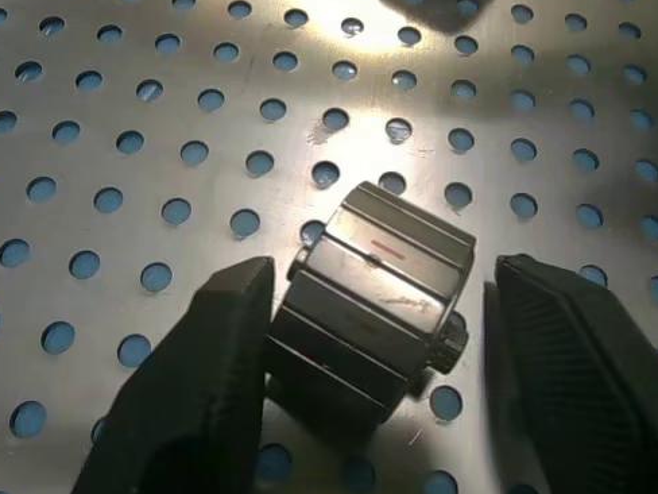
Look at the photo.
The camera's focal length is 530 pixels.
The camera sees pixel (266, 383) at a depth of 10 cm.
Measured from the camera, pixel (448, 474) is 10 cm away.
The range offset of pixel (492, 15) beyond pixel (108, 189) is 3 cm.
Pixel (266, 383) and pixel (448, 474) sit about 4 cm from each other.
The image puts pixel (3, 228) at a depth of 11 cm.
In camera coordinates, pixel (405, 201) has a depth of 10 cm.
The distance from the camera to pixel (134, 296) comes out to 11 cm.
